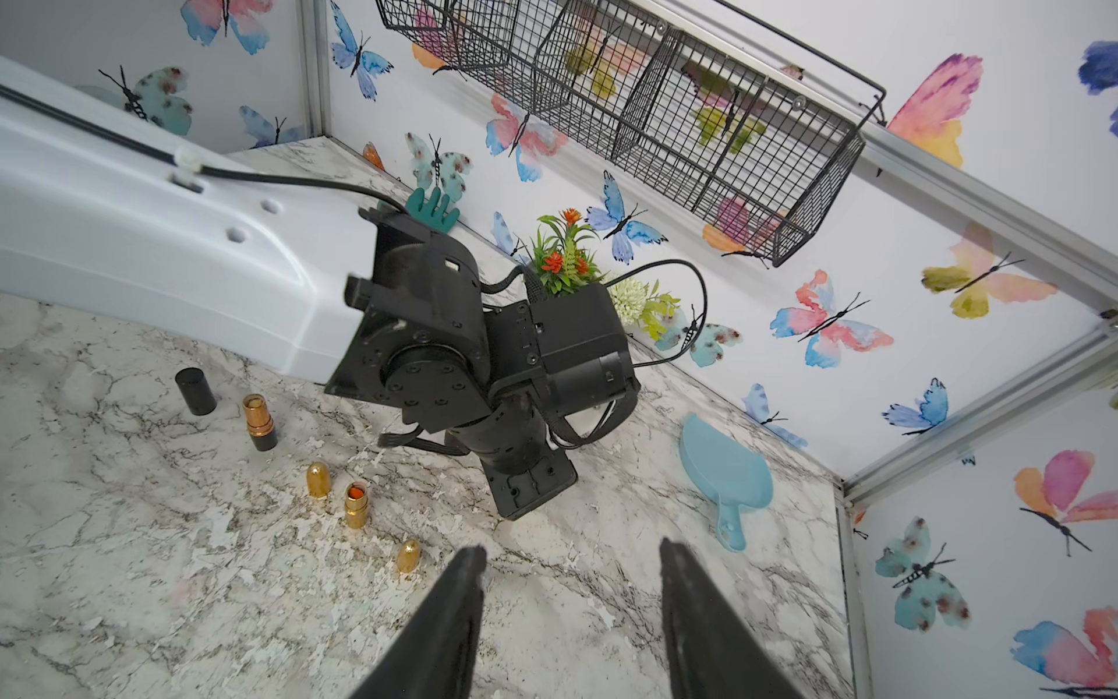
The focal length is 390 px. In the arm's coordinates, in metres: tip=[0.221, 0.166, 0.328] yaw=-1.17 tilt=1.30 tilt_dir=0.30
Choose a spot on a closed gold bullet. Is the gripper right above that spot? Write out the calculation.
Closed gold bullet: pixel (318, 479)
Spot straight below the gripper: below the picture
Gap right in the picture ≈ -0.136 m
Gap up in the picture ≈ 0.149 m
Picture right, in the arm's axes = (cos(yaw), sin(yaw)) = (cos(-1.17), sin(-1.17)) = (0.390, -0.921)
Picture up, in the arm's axes = (-sin(yaw), cos(yaw)) = (0.921, 0.390)
Move = gap right * picture right + gap up * picture up = -0.136 * (0.390, -0.921) + 0.149 * (0.921, 0.390) = (0.084, 0.183) m
Target = tip + move = (0.221, 0.166) + (0.084, 0.183) = (0.305, 0.349) m
Length of the move = sqrt(0.084^2 + 0.183^2) = 0.201 m
Lined up (within 0.02 m)? 0.201 >= 0.02, so no
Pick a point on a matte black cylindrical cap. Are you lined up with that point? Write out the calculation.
Matte black cylindrical cap: pixel (195, 391)
Spot straight below the gripper: below the picture
Gap right in the picture ≈ -0.262 m
Gap up in the picture ≈ 0.200 m
Picture right, in the arm's axes = (cos(yaw), sin(yaw)) = (cos(-1.17), sin(-1.17)) = (0.390, -0.921)
Picture up, in the arm's axes = (-sin(yaw), cos(yaw)) = (0.921, 0.390)
Move = gap right * picture right + gap up * picture up = -0.262 * (0.390, -0.921) + 0.200 * (0.921, 0.390) = (0.082, 0.319) m
Target = tip + move = (0.221, 0.166) + (0.082, 0.319) = (0.303, 0.485) m
Length of the move = sqrt(0.082^2 + 0.319^2) = 0.329 m
Lined up (within 0.02 m)? 0.329 >= 0.02, so no
